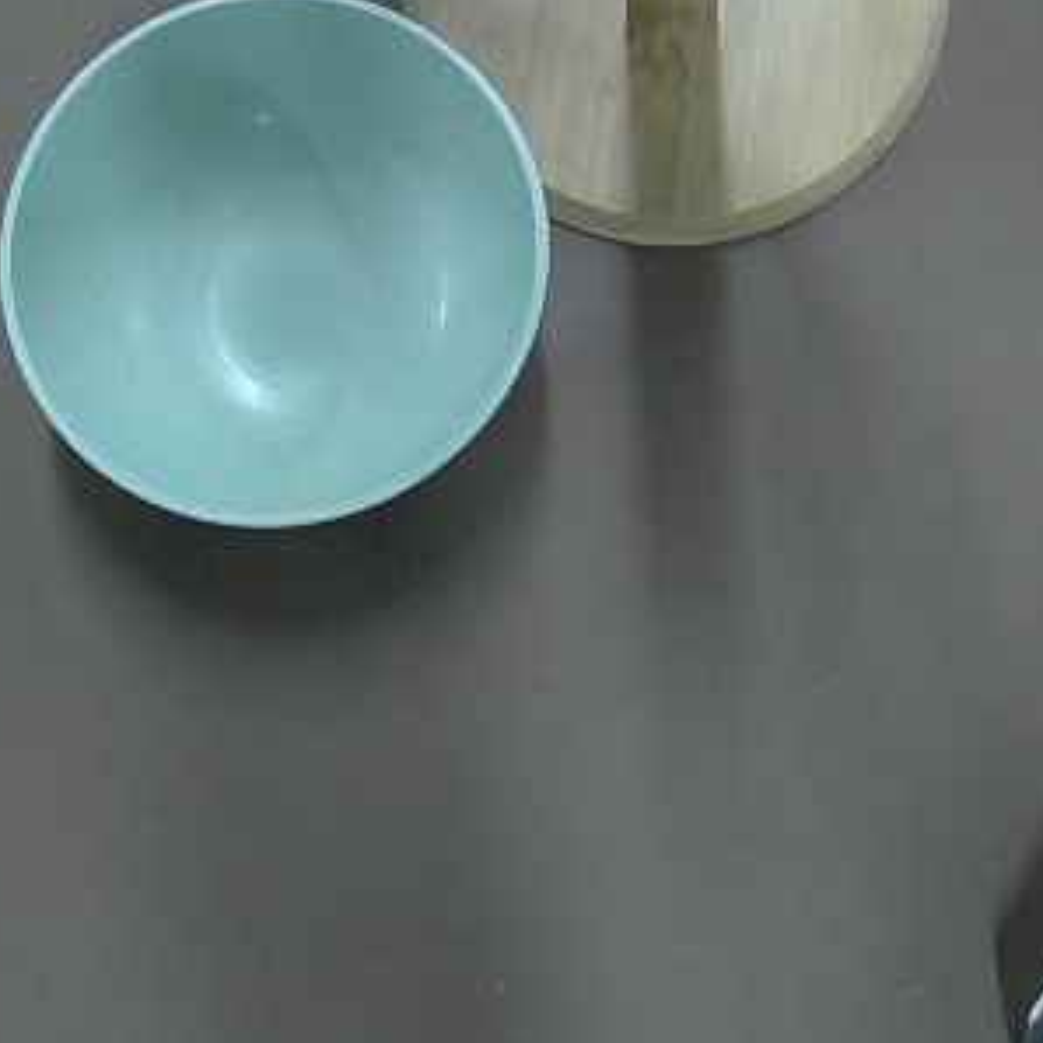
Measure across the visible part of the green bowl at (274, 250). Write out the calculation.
Real size ≈ 13.5 cm
Edges: (1, 259), (547, 259)
Size in the image = 547 − 1 = 546 px
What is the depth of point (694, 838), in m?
0.423
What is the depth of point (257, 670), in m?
0.437
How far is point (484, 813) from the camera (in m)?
0.427
